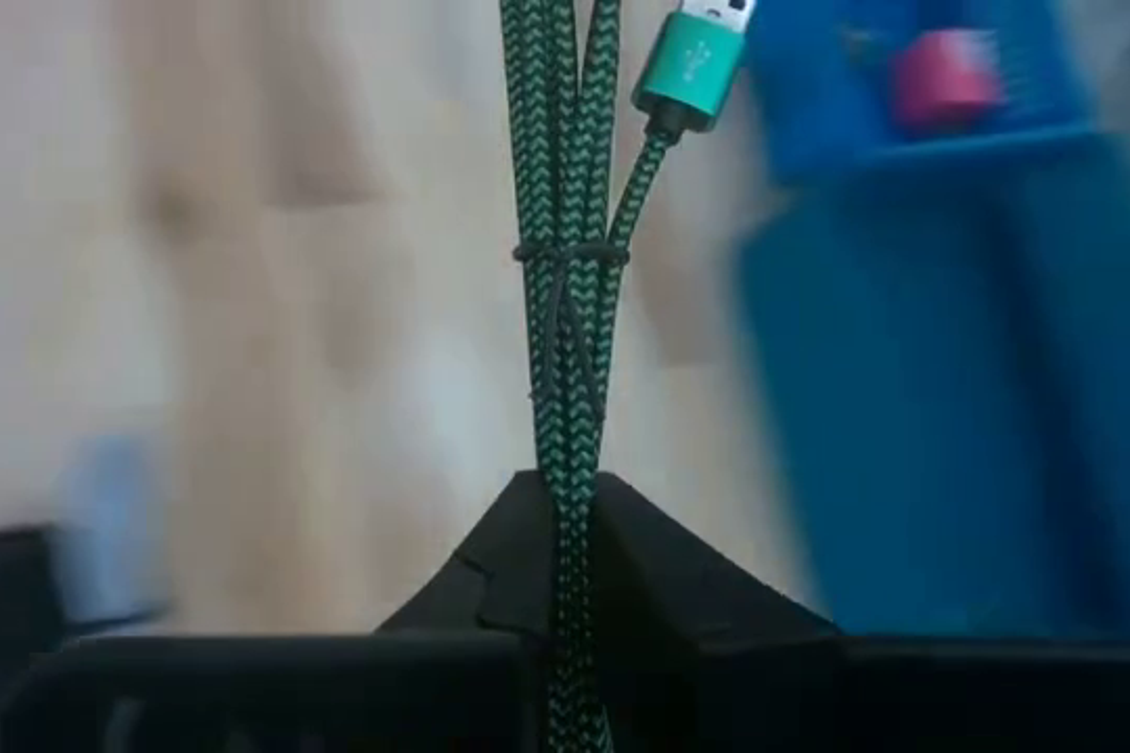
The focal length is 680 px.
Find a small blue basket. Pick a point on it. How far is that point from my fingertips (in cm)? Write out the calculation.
Where the fingertips would meet: pixel (566, 494), depth ≈ 10.9 cm
Small blue basket: pixel (825, 42), depth ≈ 27.2 cm
Ahead = object depth - fingertip depth = 27.2 - 10.9 = 16.3 cm
Right of the fingertips ≈ 12.1 cm
Down from the fingertips ≈ -15.5 cm
Straight-line distance = √(ahead² + right² + down²) = √(16.3² + 12.1² + (-15.5)²) = 25.5 cm
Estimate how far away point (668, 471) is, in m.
0.28
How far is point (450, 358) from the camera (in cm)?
25.2
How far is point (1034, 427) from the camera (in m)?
0.35
